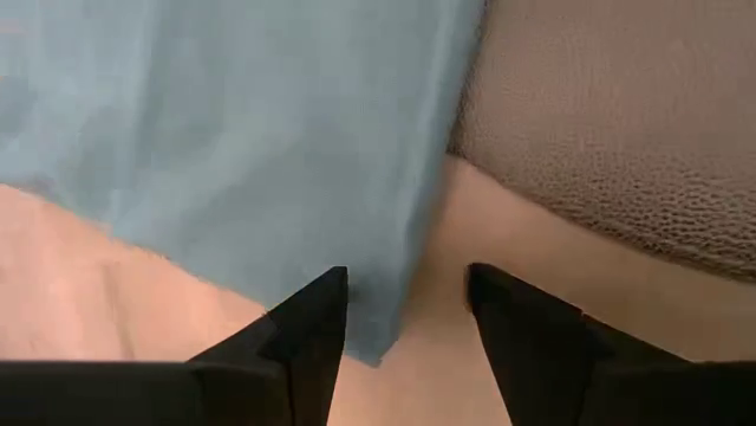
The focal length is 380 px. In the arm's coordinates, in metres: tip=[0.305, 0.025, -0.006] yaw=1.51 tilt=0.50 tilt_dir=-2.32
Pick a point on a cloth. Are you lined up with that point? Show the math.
Cloth: pixel (229, 124)
Going straight down, the gripper lands at: (419, 281)
Offset right in the image: about -0.069 m
Offset up in the image: about 0.051 m
Image right, in the arm's axes = (cos(yaw), sin(yaw)) = (cos(1.51), sin(1.51)) = (0.061, 0.998)
Image up, in the arm's axes = (-sin(yaw), cos(yaw)) = (-0.998, 0.061)
Move = offset right * image right + offset up * image up = -0.069 * (0.061, 0.998) + 0.051 * (-0.998, 0.061) = (-0.055, -0.066) m
Target = tip + move = (0.305, 0.025) + (-0.055, -0.066) = (0.250, -0.041) m
Length of the move = sqrt((-0.055)^2 + (-0.066)^2) = 0.086 m
Lined up (within 0.02 m)? 0.086 >= 0.02, so no
